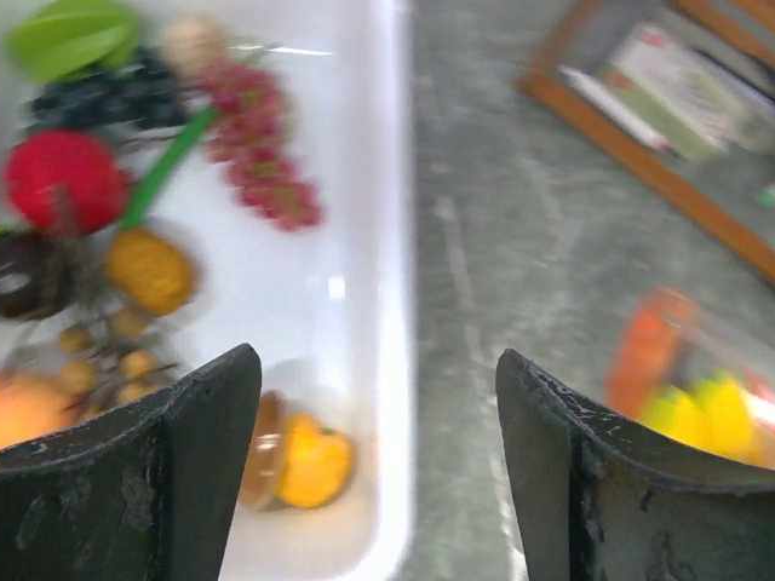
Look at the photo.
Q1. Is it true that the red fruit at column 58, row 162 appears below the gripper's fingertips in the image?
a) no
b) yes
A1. a

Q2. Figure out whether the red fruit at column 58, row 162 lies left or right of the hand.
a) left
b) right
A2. a

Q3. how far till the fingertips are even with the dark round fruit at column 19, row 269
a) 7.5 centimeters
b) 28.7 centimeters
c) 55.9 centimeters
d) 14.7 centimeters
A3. d

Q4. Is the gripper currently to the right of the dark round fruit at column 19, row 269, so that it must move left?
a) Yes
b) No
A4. a

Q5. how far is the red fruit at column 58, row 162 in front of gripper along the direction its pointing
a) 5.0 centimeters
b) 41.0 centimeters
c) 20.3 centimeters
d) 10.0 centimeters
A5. c

